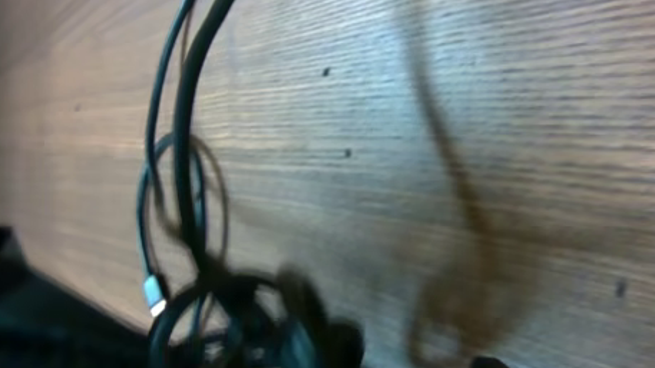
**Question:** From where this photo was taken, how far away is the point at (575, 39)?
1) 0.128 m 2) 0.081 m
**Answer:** 1

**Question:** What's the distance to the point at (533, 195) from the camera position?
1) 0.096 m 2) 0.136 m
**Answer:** 2

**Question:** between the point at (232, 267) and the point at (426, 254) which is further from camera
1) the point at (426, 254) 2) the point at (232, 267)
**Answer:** 2

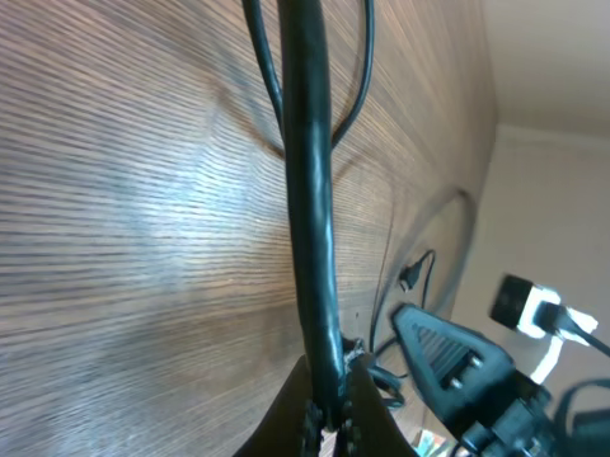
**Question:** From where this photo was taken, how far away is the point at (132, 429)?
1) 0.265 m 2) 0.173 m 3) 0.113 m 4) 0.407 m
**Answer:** 2

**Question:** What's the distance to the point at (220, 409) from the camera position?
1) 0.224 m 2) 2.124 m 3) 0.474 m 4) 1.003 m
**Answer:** 1

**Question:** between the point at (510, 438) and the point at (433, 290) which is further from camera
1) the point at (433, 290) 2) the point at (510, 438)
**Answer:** 1

